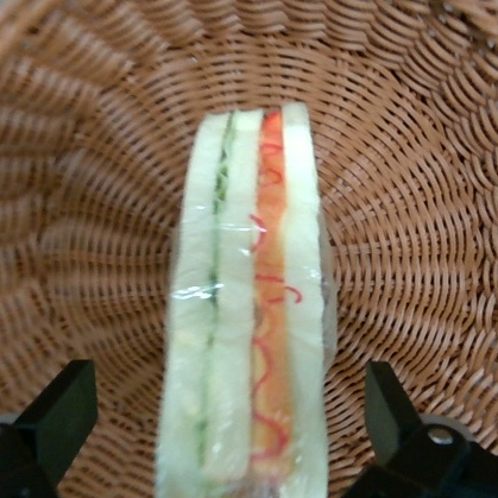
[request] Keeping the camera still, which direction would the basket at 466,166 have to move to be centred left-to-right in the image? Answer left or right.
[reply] Left
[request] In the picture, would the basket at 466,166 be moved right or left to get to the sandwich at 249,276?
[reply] Left
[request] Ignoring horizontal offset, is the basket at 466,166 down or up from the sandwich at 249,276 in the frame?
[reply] Up
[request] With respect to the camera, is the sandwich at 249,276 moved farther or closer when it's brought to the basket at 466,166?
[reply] Farther
